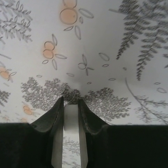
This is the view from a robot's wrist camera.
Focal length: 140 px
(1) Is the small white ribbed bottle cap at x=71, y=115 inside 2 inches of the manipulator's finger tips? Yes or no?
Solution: Yes
